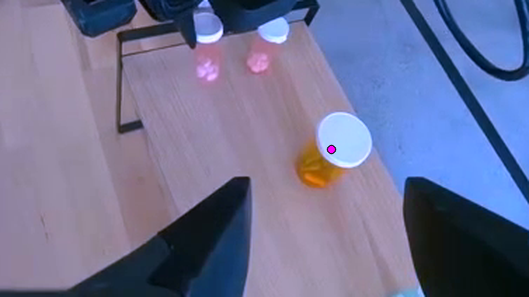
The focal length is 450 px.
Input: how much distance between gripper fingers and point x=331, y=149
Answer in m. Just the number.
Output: 0.237
